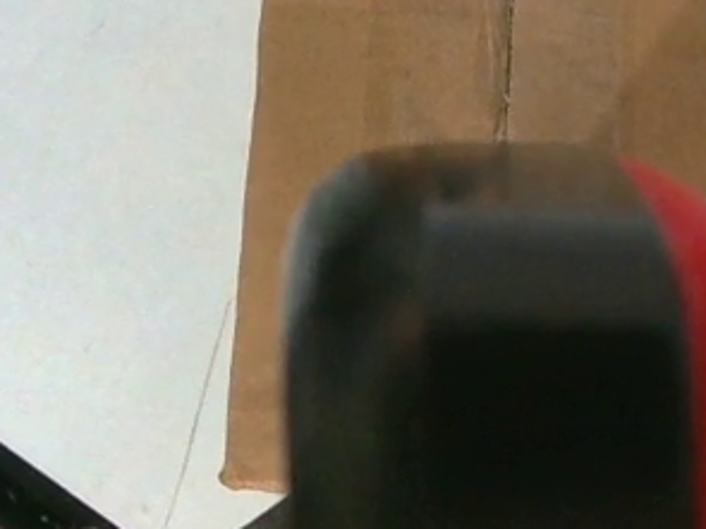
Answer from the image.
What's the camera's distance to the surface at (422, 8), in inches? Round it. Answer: approximately 8 in
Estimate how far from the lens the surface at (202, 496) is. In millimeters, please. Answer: approximately 317 mm
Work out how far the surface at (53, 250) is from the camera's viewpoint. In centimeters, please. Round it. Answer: approximately 33 cm
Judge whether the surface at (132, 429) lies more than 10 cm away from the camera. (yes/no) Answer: yes
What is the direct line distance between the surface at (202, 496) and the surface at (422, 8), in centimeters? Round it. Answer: approximately 18 cm
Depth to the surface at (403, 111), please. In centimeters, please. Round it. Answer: approximately 19 cm
